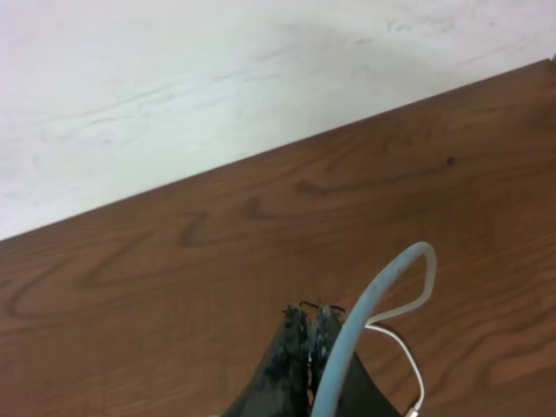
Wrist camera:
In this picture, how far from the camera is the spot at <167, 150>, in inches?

About 18.8 in from the camera.

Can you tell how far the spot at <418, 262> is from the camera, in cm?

The depth is 41.7 cm.

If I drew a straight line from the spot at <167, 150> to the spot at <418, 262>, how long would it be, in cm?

approx 33.2 cm

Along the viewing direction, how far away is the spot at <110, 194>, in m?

0.526 m.

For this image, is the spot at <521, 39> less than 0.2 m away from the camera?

no

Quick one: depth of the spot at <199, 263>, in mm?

It's roughly 474 mm from the lens.

